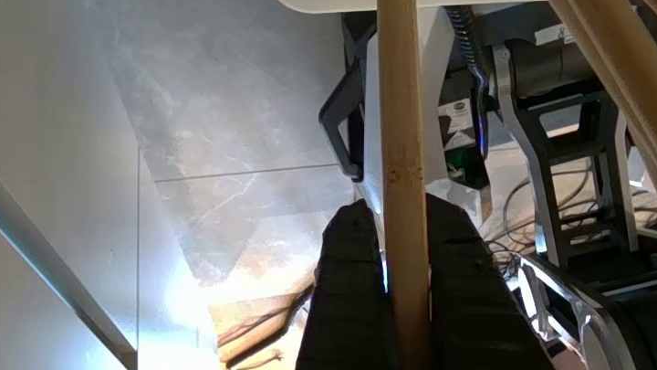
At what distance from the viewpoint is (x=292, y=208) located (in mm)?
1265

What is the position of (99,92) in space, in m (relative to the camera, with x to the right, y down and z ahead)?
(-0.279, -0.110, 0.744)

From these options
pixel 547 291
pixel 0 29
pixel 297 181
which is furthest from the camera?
pixel 297 181

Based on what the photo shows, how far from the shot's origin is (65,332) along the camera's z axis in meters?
0.494

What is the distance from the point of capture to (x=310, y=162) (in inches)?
44.90

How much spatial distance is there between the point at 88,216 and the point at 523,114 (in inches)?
20.21

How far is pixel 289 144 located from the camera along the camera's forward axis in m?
1.093

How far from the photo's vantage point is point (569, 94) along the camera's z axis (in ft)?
2.372

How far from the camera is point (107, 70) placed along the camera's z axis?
81.0 centimetres

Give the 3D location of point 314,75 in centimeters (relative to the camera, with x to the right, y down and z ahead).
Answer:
(-2.3, -17.0, 96.4)

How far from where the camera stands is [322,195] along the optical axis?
4.062 feet

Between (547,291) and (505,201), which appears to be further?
(505,201)

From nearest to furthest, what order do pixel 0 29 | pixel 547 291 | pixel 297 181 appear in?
pixel 0 29
pixel 547 291
pixel 297 181

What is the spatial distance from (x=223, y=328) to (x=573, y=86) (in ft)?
4.359

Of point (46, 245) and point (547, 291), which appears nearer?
point (46, 245)

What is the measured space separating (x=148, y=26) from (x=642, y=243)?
2.337 ft

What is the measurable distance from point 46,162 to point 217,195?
681mm

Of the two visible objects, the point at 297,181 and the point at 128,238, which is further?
the point at 297,181

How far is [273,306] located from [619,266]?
1110 mm

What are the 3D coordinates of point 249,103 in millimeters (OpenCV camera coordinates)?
(-129, -130, 994)

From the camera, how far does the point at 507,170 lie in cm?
125.7

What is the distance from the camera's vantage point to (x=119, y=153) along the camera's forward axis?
31.13 inches

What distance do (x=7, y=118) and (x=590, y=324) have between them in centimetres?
49.4
